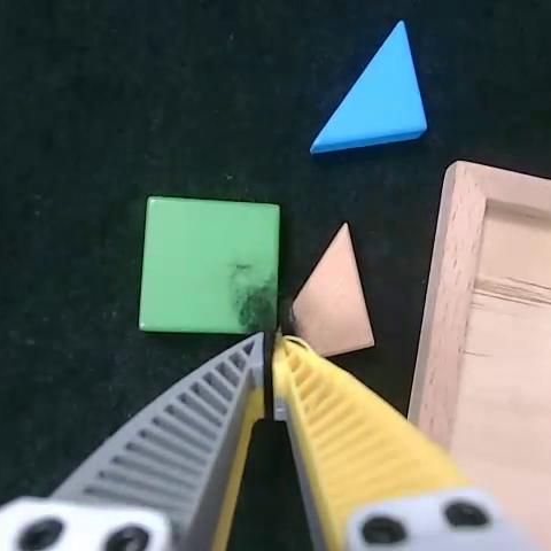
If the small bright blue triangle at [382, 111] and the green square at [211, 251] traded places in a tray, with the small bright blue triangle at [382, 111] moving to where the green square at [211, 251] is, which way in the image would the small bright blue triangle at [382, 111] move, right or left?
Left.
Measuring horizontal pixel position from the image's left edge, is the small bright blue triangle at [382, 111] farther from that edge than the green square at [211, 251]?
Yes.
